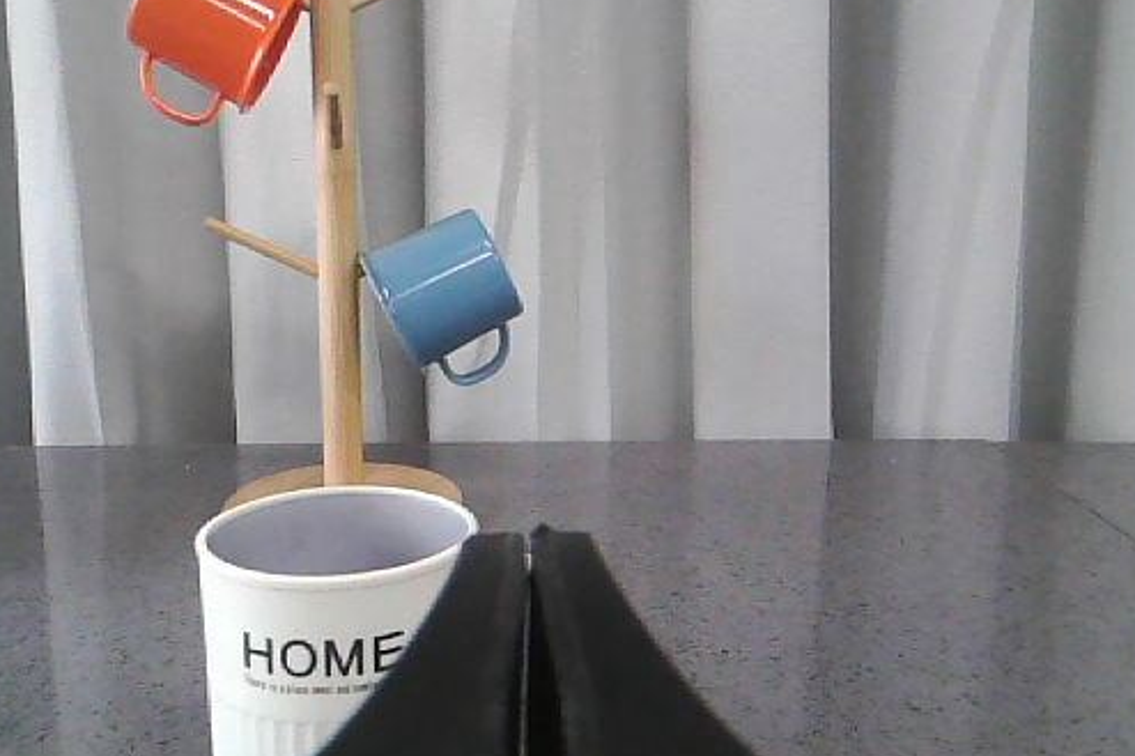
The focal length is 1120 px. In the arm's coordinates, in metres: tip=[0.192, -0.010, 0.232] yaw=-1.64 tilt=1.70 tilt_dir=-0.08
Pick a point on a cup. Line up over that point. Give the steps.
Cup: pixel (313, 669)
Going straight down, the gripper lands: below the image
Gap right in the image: about -0.059 m
Gap up in the image: about 0.141 m
Image right, in the arm's axes = (cos(yaw), sin(yaw)) = (cos(-1.64), sin(-1.64)) = (-0.069, -0.998)
Image up, in the arm's axes = (-sin(yaw), cos(yaw)) = (0.998, -0.069)
Move = gap right * image right + gap up * image up = -0.059 * (-0.069, -0.998) + 0.141 * (0.998, -0.069) = (0.145, 0.049) m
Target = tip + move = (0.192, -0.010) + (0.145, 0.049) = (0.337, 0.039) m
Length of the move = sqrt(0.145^2 + 0.049^2) = 0.153 m
Lined up before the move (within 0.02 m)? 0.153 >= 0.02, so no
